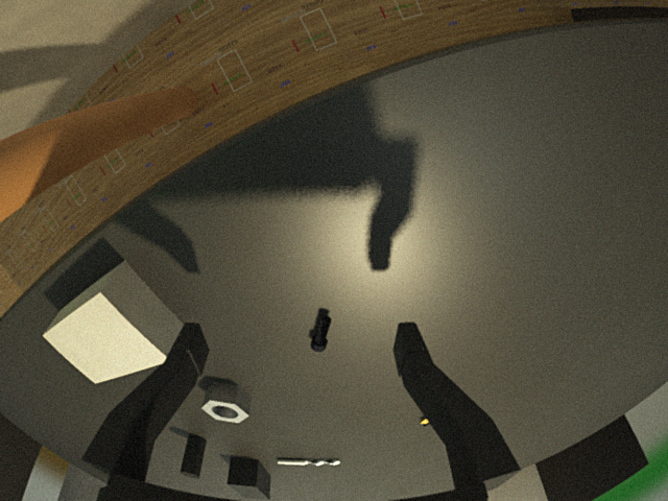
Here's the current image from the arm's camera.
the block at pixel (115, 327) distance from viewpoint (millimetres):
134
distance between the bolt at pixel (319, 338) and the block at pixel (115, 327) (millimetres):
115
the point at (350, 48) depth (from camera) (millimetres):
664
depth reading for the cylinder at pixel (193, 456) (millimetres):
244
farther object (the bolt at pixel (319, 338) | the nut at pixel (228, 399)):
nut
